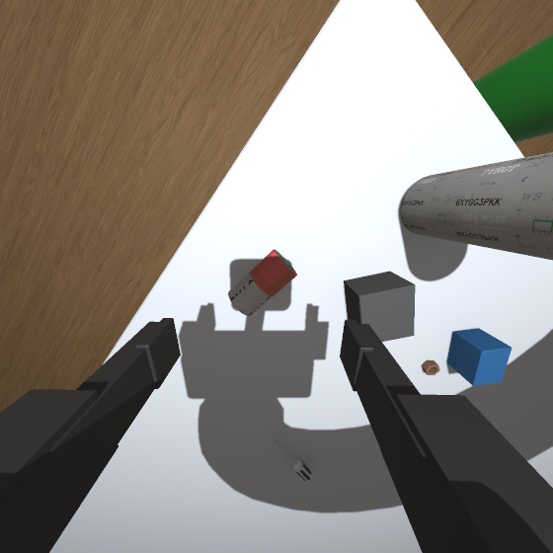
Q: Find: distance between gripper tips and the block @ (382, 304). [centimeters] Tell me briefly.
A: 12.7 centimeters away.
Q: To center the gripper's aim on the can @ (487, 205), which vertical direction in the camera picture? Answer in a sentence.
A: Go up to aim at the can @ (487, 205).
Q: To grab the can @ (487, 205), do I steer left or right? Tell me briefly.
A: Looks like right.
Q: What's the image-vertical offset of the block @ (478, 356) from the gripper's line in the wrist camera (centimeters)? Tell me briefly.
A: Around 8.5 centimeters down, I think.
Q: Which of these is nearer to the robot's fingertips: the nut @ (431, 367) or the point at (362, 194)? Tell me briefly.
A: closer: the point at (362, 194)
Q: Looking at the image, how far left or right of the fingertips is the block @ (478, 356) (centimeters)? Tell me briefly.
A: 22.1 centimeters right, roughly.
